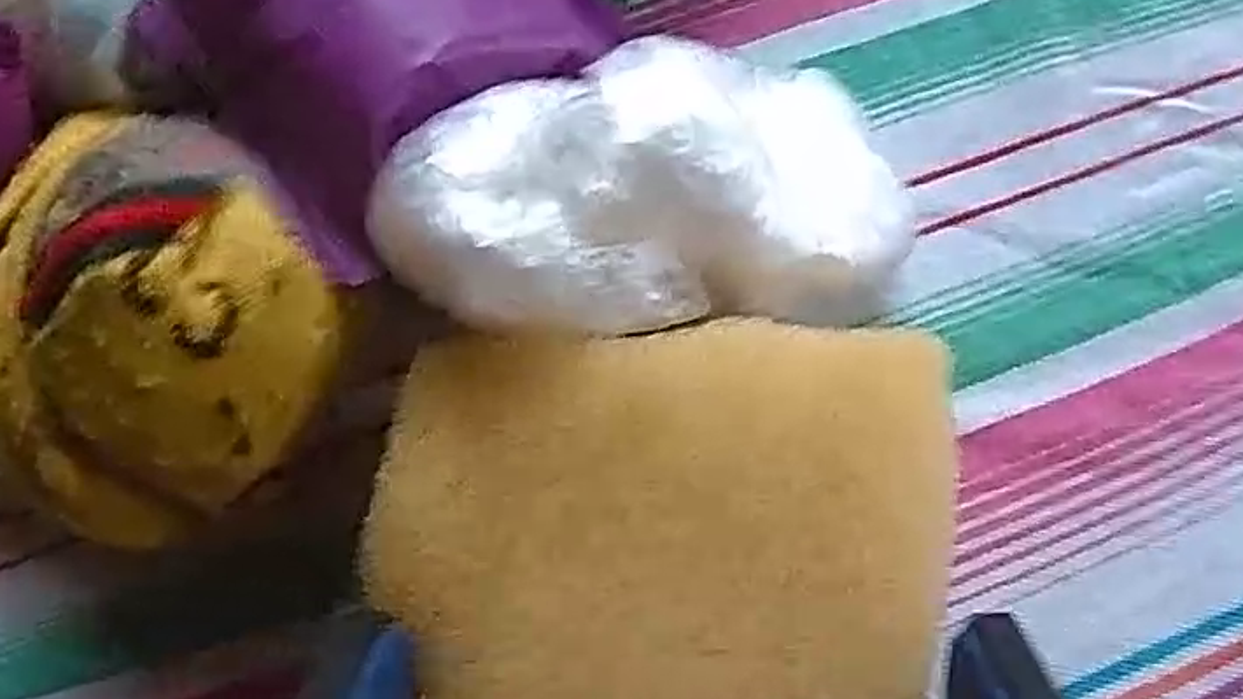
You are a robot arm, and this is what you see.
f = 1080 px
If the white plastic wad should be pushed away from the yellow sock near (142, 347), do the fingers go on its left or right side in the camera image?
Left.
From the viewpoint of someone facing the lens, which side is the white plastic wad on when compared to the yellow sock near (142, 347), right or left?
Left.
